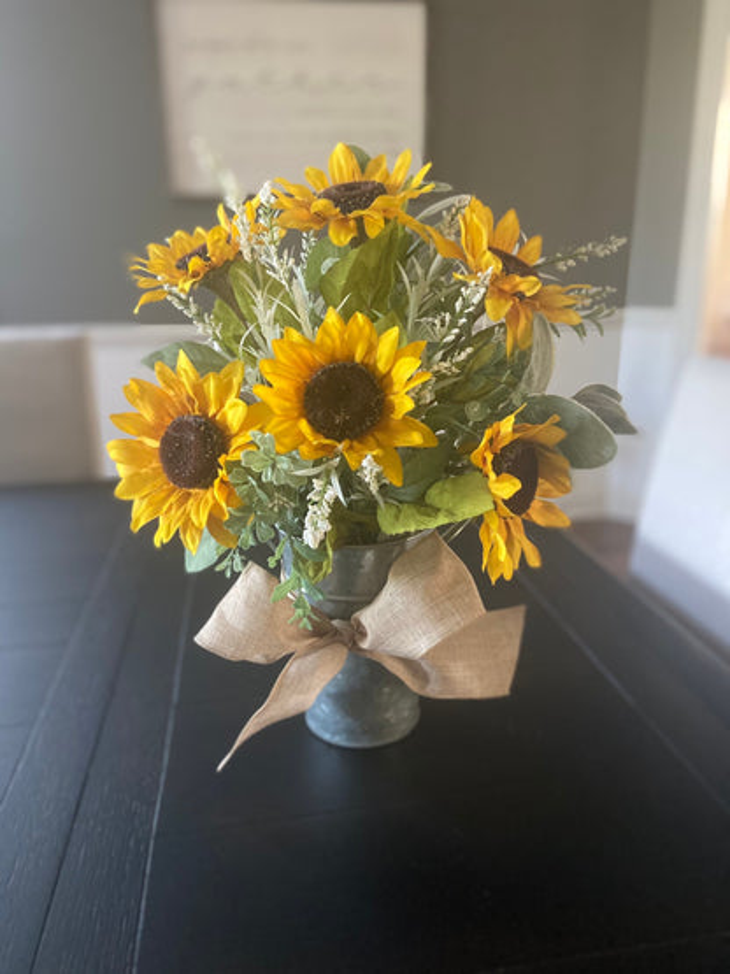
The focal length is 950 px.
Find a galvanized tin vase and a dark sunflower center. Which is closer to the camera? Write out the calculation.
Galvanized tin vase: pixel (360, 678), depth ≈ 75.2 cm
Dark sunflower center: pixel (343, 401), depth ≈ 59.9 cm
Compare the depths: 59.9 < 75.2
Closer to the camera: dark sunflower center
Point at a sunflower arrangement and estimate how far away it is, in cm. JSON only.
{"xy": [358, 376], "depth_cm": 59.7}
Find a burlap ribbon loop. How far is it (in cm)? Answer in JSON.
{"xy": [381, 632], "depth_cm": 68.5}
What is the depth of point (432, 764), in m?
0.77
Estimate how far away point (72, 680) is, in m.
0.93
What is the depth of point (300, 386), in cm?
59.9
